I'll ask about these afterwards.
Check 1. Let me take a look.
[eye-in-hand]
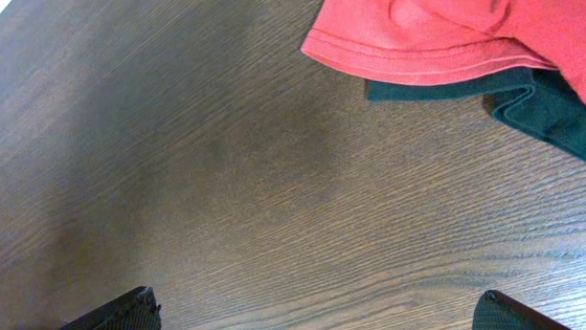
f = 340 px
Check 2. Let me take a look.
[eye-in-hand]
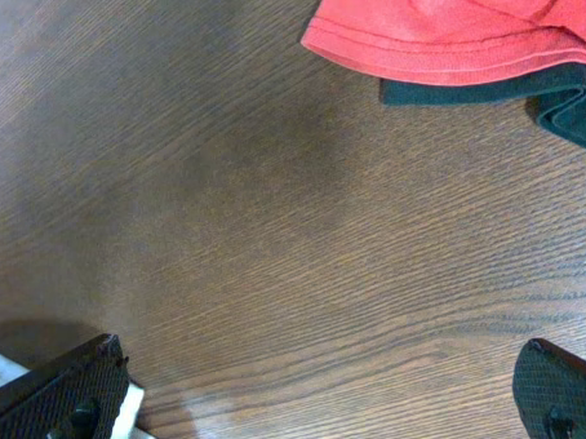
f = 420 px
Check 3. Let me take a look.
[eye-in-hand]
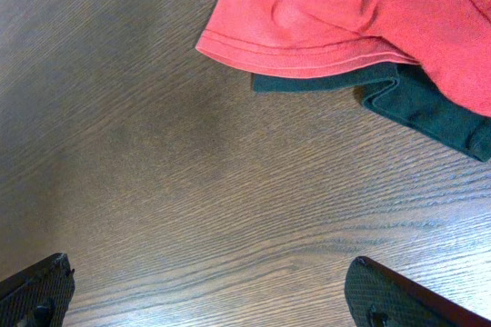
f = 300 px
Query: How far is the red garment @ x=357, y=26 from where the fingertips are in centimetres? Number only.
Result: 18
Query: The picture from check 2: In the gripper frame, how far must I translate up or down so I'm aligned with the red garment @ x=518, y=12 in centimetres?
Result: 7 up
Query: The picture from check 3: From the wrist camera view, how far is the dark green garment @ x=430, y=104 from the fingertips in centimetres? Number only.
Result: 18
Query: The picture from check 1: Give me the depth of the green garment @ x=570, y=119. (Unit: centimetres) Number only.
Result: 18
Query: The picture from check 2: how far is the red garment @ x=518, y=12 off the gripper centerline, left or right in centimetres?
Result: 9 to the right
